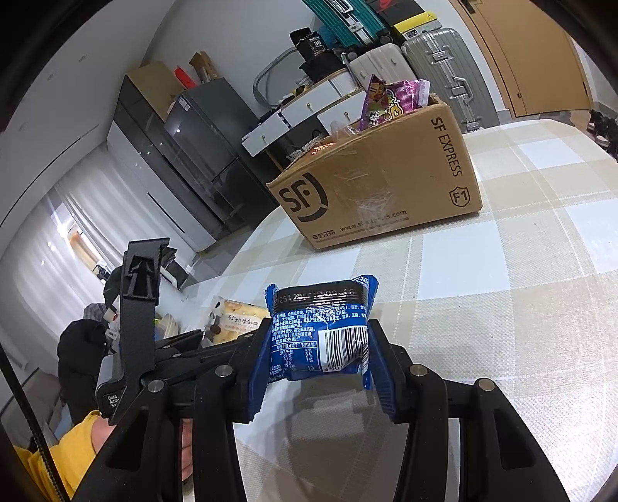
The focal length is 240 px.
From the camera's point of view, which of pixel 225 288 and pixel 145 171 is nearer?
pixel 225 288

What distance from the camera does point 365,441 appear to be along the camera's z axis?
12.1 centimetres

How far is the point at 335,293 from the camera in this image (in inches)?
4.40

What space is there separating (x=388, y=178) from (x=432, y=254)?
8.3 cm

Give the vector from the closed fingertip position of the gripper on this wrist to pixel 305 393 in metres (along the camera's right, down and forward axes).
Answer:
(-0.012, 0.070, 0.049)

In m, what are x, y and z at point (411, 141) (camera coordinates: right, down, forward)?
(0.079, -0.106, 0.169)

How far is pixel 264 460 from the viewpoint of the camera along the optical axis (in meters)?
0.142

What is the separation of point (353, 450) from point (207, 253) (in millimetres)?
3766

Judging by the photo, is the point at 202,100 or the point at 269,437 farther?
the point at 202,100

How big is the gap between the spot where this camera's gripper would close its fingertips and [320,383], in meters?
0.077

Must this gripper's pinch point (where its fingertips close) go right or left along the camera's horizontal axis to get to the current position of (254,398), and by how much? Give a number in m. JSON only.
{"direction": "left", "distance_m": 0.023}

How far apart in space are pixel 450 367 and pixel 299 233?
13.59 inches

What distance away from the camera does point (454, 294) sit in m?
0.162

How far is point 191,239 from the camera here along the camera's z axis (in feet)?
11.122

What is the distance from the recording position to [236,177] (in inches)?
82.26

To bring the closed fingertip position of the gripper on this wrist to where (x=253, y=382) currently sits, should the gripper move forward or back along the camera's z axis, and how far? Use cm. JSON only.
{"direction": "back", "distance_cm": 5.9}

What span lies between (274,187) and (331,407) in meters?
0.239

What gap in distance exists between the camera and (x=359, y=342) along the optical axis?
9.8 centimetres

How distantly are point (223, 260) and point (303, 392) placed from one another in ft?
8.916

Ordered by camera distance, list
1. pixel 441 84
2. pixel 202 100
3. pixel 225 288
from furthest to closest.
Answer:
pixel 202 100
pixel 441 84
pixel 225 288

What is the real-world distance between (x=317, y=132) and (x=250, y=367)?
196.9 cm

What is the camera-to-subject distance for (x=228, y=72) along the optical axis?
1672mm

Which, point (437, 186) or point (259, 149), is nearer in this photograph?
point (437, 186)

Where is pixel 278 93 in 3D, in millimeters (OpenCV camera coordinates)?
(-374, -1601, 1739)

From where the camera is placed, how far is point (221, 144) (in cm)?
182.5

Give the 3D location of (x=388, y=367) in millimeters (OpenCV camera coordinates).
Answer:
(24, 35, 75)

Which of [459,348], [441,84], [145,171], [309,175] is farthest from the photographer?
[145,171]
